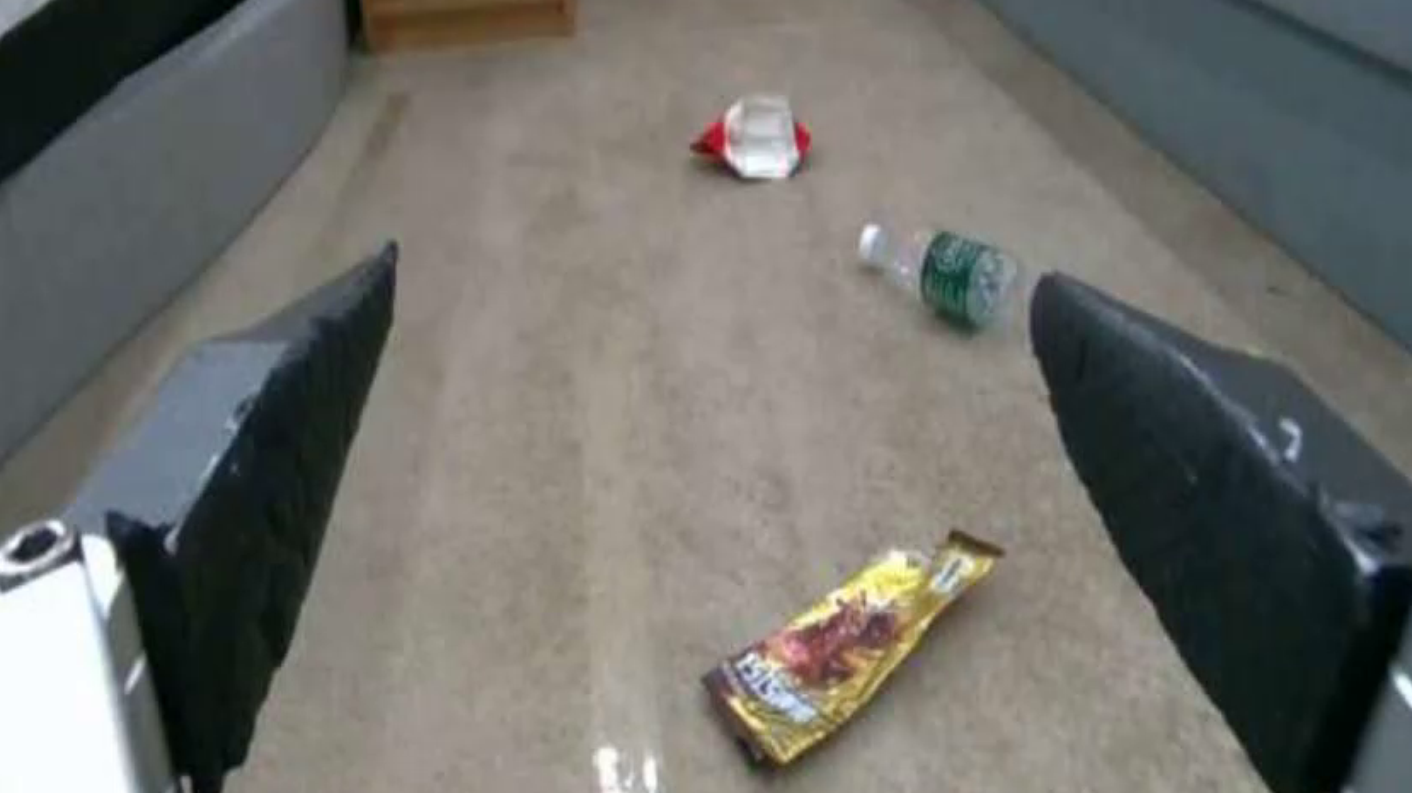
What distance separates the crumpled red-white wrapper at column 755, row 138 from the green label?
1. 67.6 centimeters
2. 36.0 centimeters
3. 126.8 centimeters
2

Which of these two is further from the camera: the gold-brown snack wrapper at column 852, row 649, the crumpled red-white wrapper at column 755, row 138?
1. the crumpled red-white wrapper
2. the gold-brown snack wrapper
1

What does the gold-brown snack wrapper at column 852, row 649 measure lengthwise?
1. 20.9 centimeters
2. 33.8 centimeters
1

